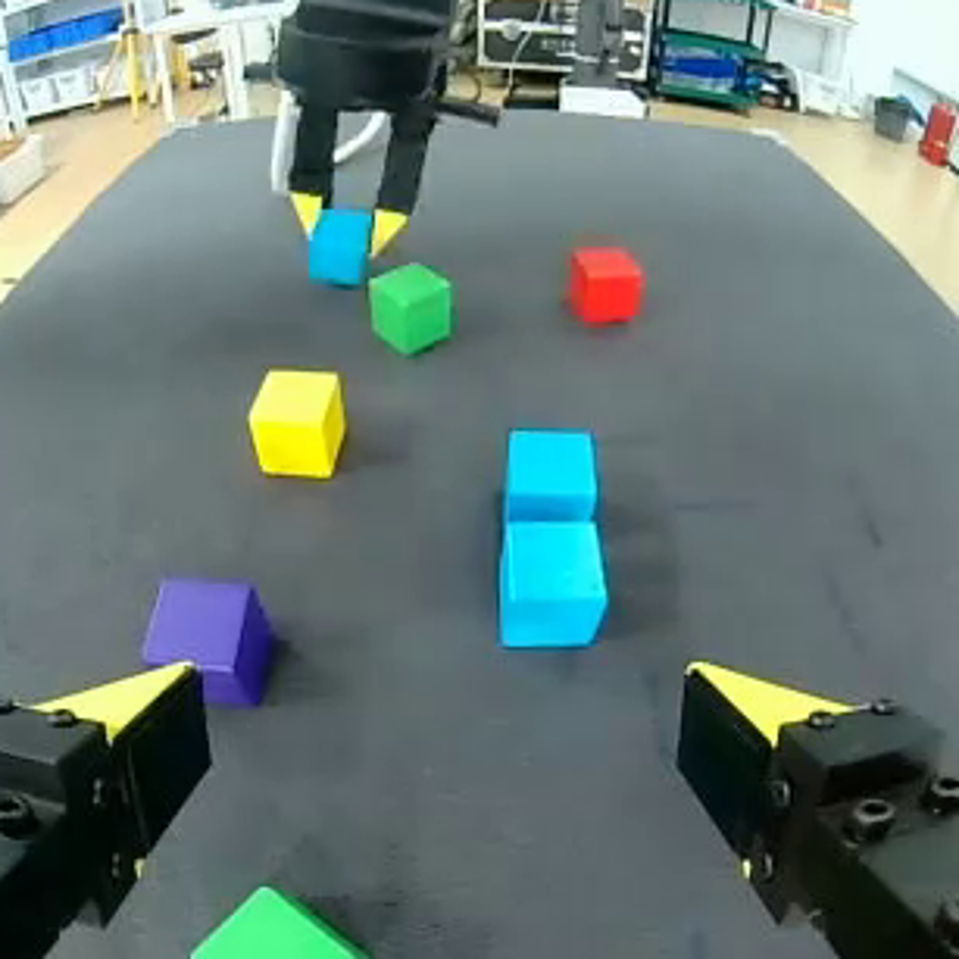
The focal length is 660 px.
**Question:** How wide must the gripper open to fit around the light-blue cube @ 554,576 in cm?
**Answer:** 3 cm

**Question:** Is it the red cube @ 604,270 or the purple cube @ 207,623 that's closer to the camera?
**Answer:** the purple cube

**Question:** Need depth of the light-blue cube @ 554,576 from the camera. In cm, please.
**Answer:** 20 cm

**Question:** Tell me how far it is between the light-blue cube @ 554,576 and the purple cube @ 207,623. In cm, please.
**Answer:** 11 cm

